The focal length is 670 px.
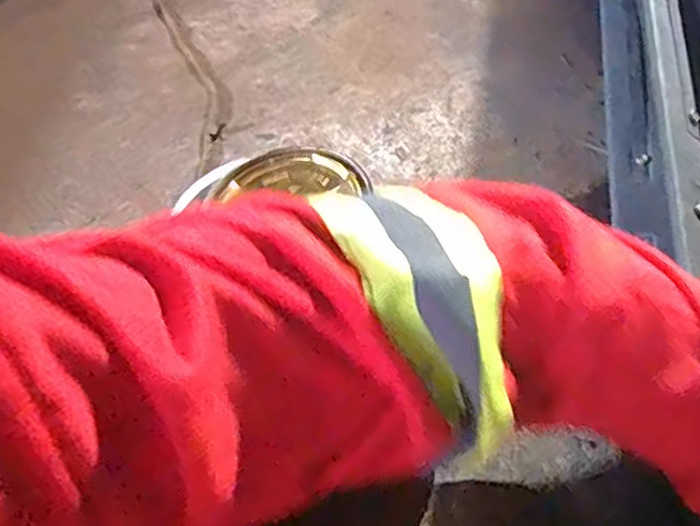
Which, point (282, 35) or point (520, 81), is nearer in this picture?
point (520, 81)

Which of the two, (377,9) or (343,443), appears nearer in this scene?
(343,443)

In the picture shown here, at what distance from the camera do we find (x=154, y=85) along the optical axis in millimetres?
1114

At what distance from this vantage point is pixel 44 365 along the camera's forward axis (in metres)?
0.158

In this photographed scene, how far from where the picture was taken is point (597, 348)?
0.739ft

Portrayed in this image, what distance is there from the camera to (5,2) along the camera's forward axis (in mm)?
1304

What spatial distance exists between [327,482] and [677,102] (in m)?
0.479

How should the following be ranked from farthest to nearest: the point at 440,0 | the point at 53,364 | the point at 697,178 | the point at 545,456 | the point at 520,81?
the point at 440,0, the point at 520,81, the point at 545,456, the point at 697,178, the point at 53,364

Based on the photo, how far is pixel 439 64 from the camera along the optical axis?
1.016 meters

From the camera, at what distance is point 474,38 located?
41.57 inches

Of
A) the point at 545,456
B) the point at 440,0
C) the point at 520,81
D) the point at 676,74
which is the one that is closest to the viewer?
the point at 676,74

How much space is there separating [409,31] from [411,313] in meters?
0.973

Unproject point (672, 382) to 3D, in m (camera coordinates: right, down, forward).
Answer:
(0.112, 0.042, 0.224)

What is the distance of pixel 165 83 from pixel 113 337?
101.1 centimetres

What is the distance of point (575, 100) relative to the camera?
0.915 meters

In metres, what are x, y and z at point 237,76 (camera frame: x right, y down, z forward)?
(-0.175, -0.299, 1.075)

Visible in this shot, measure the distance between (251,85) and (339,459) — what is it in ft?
2.995

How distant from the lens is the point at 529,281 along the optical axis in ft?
0.735

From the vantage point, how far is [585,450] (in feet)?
2.207

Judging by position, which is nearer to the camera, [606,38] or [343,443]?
[343,443]

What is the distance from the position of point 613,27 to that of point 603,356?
0.597 metres

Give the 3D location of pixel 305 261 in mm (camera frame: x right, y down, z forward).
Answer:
(-12, -1, 203)
